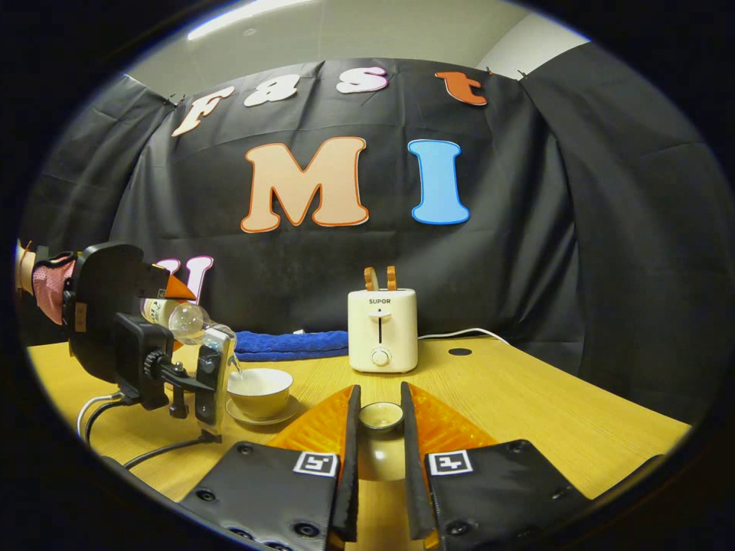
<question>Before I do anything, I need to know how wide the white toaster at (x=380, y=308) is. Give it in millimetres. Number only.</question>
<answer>125</answer>
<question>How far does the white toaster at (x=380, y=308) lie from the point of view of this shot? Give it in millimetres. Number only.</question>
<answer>421</answer>
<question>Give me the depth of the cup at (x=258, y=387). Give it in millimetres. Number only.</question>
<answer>235</answer>
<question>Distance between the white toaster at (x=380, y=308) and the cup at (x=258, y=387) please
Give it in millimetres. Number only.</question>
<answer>248</answer>
